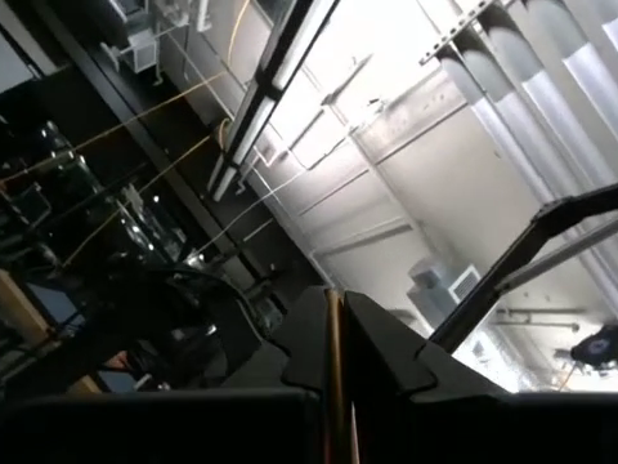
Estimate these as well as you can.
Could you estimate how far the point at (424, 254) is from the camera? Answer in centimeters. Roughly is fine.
357 centimeters

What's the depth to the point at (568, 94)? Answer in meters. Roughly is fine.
1.77 meters

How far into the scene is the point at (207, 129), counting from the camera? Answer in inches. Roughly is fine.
186 inches

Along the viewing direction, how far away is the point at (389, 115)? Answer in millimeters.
2911 millimeters

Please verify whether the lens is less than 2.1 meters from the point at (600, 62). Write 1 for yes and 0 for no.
1

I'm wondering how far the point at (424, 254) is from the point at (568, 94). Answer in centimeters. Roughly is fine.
197 centimeters

